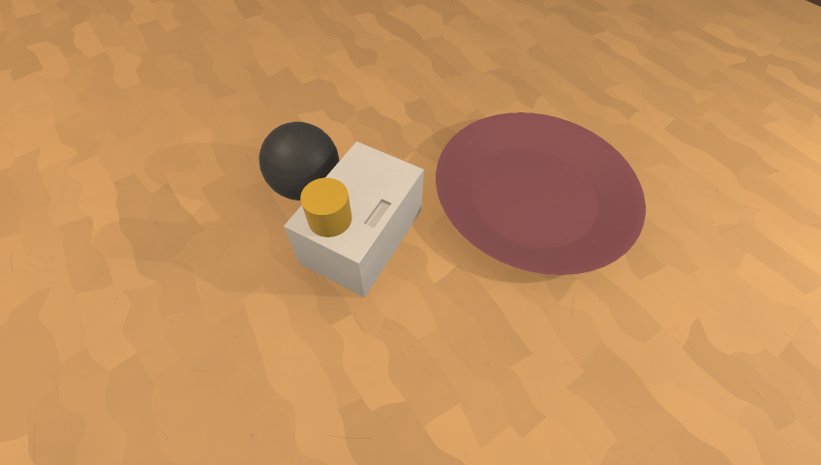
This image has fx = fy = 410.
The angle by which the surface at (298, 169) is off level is 53°.
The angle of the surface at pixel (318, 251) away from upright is 0°.
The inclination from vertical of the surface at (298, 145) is 67°.
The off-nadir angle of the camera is 33°.
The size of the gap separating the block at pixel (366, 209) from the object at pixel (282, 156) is 1 centimeter.
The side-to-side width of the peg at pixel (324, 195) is 3 centimeters.
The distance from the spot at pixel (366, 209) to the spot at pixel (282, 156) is 8 centimeters.
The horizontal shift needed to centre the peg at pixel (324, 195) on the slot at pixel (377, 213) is 3 centimeters.
